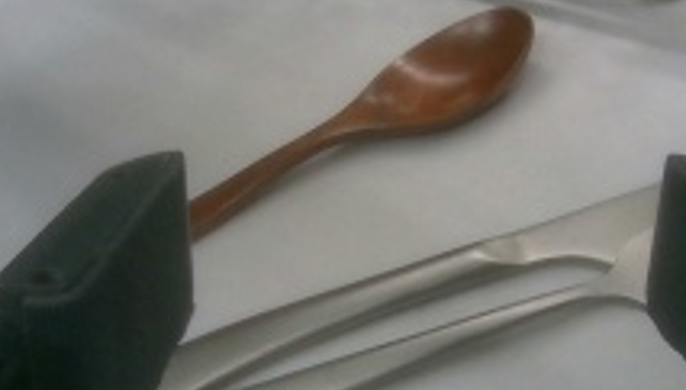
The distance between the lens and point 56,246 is 75 millimeters.
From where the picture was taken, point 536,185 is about 217 millimeters away.
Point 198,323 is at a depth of 221 millimeters.
